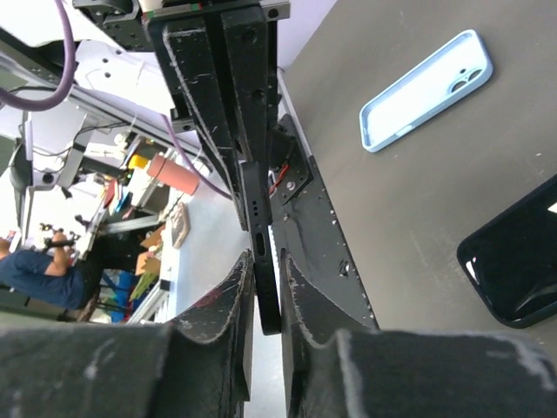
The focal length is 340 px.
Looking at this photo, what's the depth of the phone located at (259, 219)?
13.3 cm.
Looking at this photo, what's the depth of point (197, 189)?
93.5 cm.
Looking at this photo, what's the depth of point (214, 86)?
18.8 cm.
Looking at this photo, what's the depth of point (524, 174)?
26.3 cm.
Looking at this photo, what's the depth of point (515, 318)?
22.4 cm.
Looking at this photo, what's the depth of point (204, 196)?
86.5 cm.
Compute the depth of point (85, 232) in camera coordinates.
289.0 cm.
